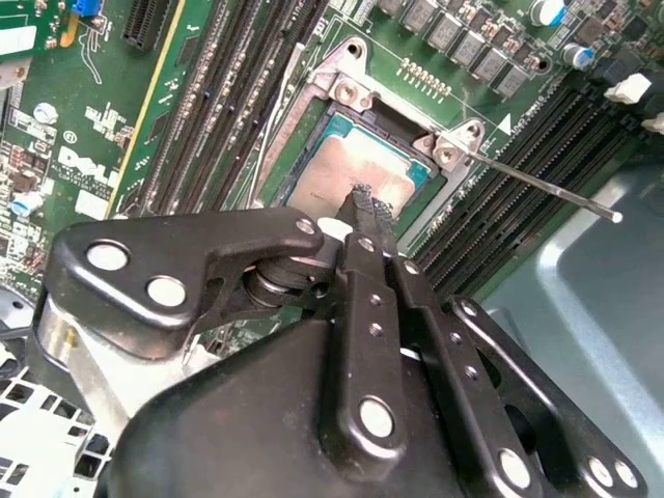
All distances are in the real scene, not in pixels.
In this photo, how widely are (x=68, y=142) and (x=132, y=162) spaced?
1.93 inches

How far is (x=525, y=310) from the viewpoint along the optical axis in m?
0.183

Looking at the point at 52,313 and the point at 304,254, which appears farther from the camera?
the point at 304,254

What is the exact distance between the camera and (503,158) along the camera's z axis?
0.166 metres

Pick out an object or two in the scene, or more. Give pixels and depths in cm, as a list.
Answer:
- cpu (334, 171): 16.4 cm

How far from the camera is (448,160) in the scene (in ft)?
0.535

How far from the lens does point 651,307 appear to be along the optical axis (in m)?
0.139

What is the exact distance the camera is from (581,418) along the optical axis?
0.094 m

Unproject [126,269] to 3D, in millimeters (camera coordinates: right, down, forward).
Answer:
(-34, 4, 68)

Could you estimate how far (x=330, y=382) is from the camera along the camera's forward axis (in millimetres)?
68

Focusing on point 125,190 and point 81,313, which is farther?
point 125,190

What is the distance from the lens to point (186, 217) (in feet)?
0.293

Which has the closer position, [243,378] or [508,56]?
[243,378]

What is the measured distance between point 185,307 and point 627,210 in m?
0.175

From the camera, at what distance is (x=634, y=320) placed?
0.142 m

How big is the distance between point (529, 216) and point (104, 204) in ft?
0.624

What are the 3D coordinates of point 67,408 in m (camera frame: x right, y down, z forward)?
(-0.158, 0.097, 0.246)

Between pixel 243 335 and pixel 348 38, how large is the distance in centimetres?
15.7
